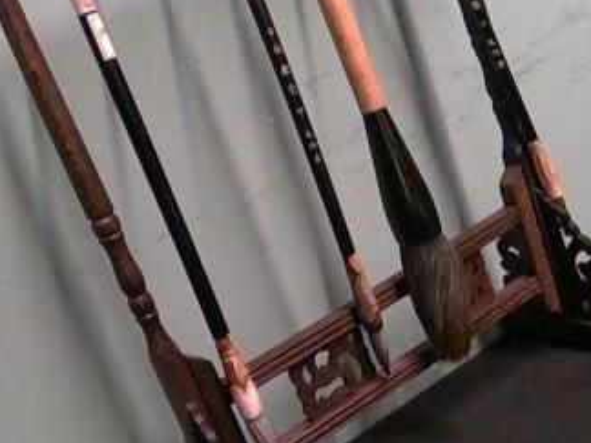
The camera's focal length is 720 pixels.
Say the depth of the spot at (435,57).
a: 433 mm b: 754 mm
a
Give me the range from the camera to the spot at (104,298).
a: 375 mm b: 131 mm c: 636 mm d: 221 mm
a
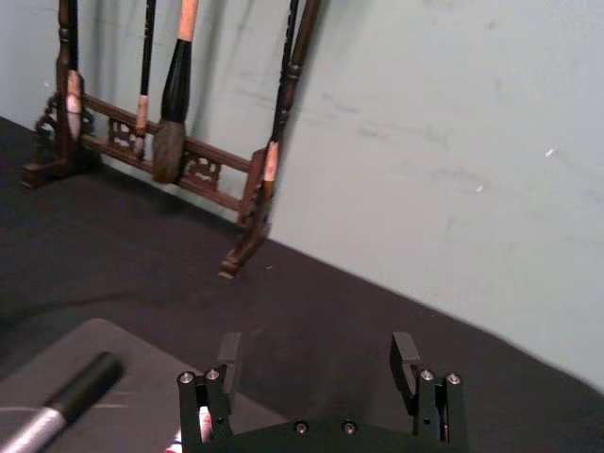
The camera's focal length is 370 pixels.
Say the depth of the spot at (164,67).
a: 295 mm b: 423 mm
b
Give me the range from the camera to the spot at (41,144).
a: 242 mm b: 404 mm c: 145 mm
b
